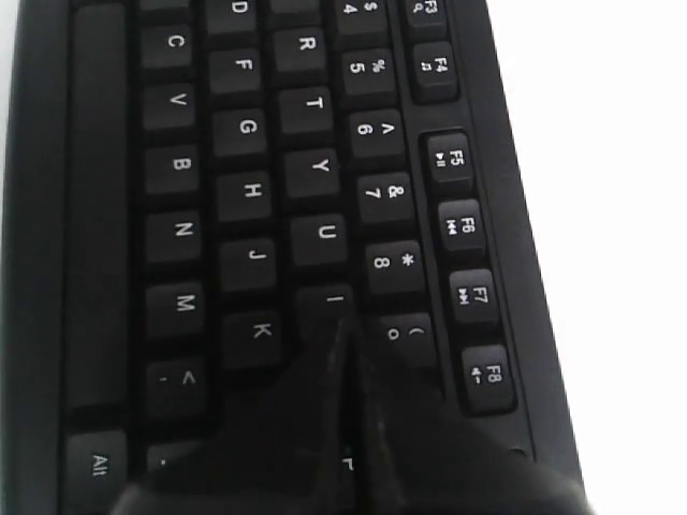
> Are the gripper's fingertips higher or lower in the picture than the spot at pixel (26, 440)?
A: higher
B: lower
A
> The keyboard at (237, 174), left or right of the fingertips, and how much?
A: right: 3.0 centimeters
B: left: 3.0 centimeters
B
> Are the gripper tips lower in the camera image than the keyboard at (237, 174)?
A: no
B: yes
B
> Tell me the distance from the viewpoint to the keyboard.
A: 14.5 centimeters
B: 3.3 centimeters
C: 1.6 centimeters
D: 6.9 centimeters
A
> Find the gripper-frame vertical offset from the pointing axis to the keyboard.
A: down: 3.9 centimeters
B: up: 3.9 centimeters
B
